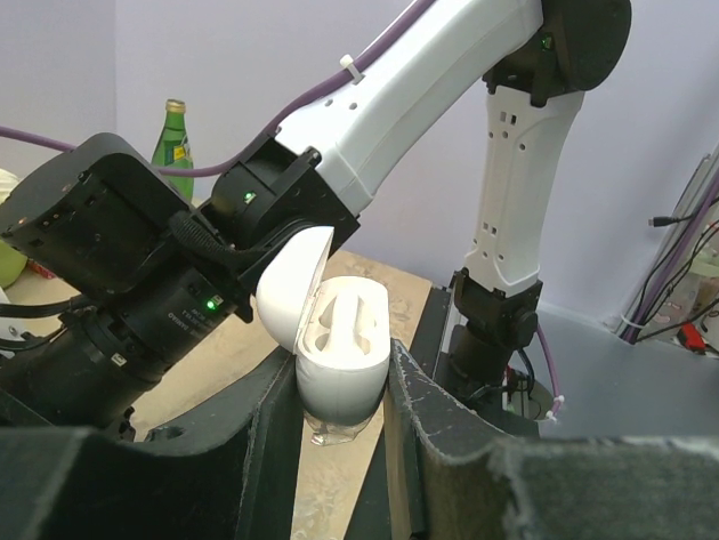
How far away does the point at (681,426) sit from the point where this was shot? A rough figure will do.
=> 55cm.
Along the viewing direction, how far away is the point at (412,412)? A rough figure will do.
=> 8cm.
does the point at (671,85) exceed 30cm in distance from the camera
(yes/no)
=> Yes.
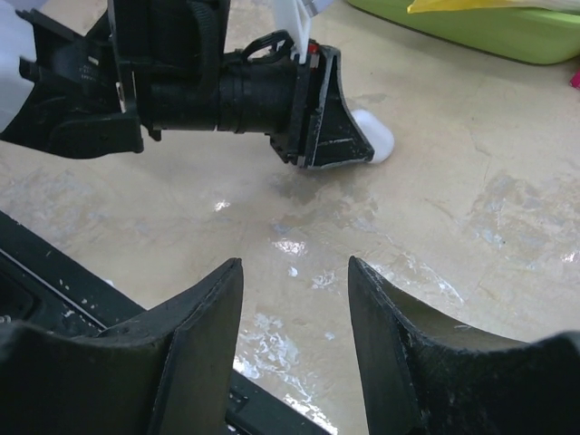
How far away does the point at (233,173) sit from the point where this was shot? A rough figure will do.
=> 41cm.
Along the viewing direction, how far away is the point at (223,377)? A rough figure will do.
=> 11cm.
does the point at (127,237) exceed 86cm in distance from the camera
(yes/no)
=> No.
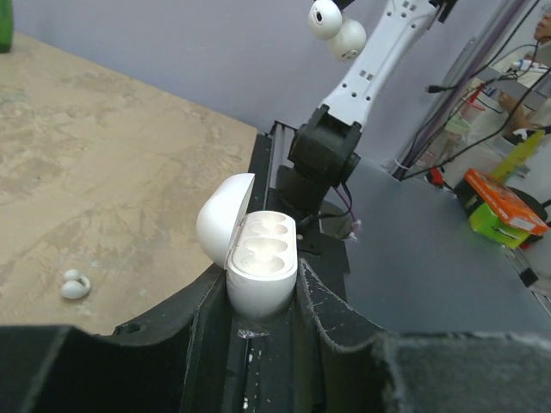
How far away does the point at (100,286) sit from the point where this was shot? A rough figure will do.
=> 30cm.
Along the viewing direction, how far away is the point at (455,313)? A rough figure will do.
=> 47cm.
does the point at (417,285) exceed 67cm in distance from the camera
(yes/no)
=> No.
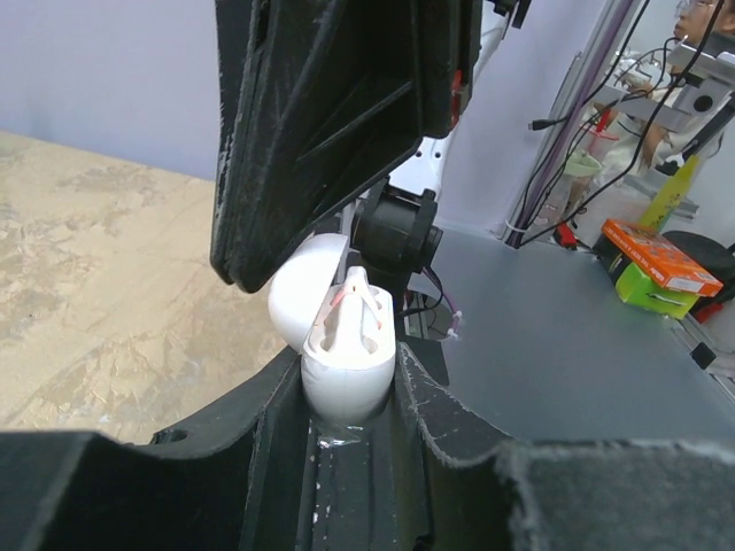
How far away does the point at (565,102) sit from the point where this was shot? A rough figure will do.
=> 66cm.
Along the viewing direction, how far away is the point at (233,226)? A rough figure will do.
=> 12cm.
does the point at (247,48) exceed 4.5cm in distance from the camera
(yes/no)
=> Yes.
